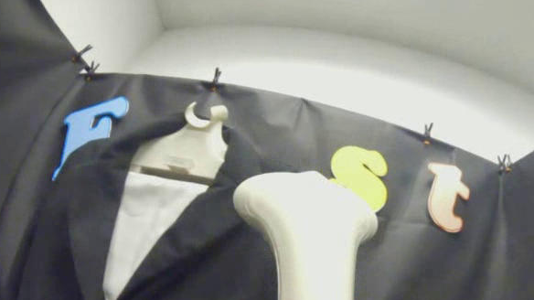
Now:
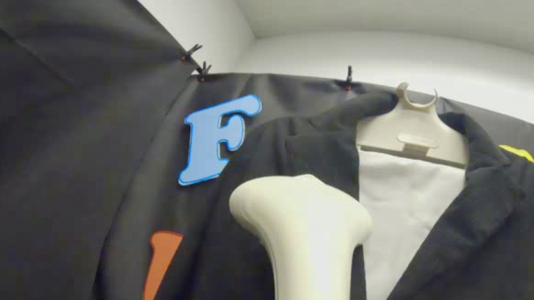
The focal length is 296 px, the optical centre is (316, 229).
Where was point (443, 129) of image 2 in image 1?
[214, 147]
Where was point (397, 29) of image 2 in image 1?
[297, 26]
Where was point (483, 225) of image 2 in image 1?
[191, 240]
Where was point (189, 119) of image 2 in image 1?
[68, 119]
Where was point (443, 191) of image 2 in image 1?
[175, 209]
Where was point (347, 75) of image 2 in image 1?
[214, 77]
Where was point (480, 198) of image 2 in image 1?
[197, 215]
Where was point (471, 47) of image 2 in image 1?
[366, 46]
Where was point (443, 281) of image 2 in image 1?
[154, 283]
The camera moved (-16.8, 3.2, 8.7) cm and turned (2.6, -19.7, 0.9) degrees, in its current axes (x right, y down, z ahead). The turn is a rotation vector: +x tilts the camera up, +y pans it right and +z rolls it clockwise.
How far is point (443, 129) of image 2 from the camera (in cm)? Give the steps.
Same point in image 1: (214, 147)
Lens distortion: too large to triangulate
Estimated depth ≈ 32.4 cm
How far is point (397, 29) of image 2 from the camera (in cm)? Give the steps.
Same point in image 1: (297, 26)
Lens distortion: too large to triangulate
Estimated depth ≈ 151.8 cm
